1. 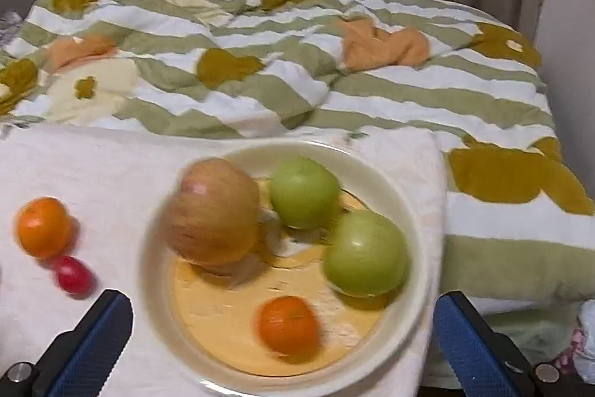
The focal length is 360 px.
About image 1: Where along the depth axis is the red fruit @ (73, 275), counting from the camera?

24.4 centimeters

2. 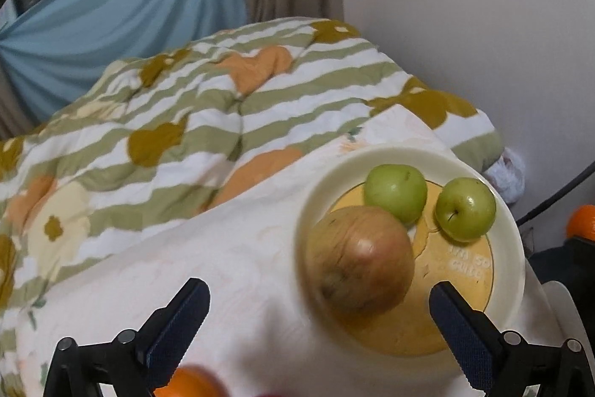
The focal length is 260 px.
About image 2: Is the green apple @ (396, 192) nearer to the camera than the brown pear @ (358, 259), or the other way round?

The brown pear

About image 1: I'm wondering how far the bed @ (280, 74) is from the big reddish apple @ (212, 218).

48.9 centimeters

